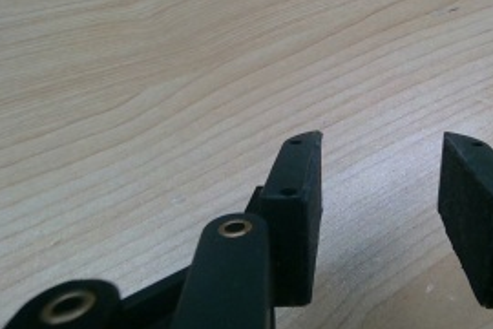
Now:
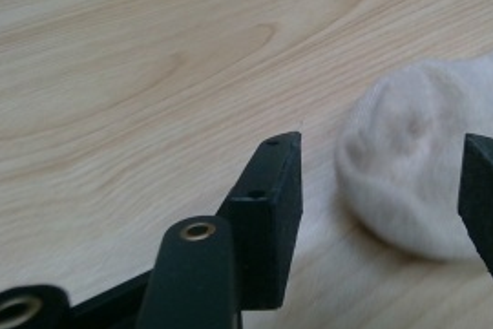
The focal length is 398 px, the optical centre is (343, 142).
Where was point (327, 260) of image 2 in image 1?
[309, 51]
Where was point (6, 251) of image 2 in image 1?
[93, 43]
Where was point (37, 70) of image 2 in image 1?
out of view
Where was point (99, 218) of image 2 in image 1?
[153, 29]
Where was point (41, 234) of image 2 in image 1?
[114, 36]
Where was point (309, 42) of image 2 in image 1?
out of view
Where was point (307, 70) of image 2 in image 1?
out of view
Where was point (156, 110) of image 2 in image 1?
out of view
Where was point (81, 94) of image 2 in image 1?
out of view
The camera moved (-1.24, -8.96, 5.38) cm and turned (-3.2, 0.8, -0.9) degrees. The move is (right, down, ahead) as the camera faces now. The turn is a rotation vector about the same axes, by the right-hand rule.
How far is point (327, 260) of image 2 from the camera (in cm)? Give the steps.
In image 1: (309, 51)
Lens distortion: small
Without the rotation = (309, 51) rotated by (3.2, -0.8, 0.9) degrees = (304, 27)
Disparity in y = 27 - 260 = -233 px
Pixels from centre = 27 - 142 = -115 px
Depth = (focal length × move down - pixels from centre × move ahead) / disparity = (398 × (-8.96) - (-115) × 5.38) / (-233) = (-3566.08 - (-618.7)) / (-233) = -2947.38 / (-233) = 12.6 cm
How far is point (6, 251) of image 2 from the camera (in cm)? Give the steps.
In image 1: (93, 43)
Lens distortion: small
Without the rotation = (93, 43) rotated by (3.2, -0.8, 0.9) degrees = (83, 14)
Disparity in y = 14 - 251 = -237 px
Pixels from centre = 14 - 142 = -128 px
Depth = (focal length × move down - pixels from centre × move ahead) / disparity = (398 × (-8.96) - (-128) × 5.38) / (-237) = (-3566.08 - (-688.64)) / (-237) = -2877.44 / (-237) = 12.1 cm
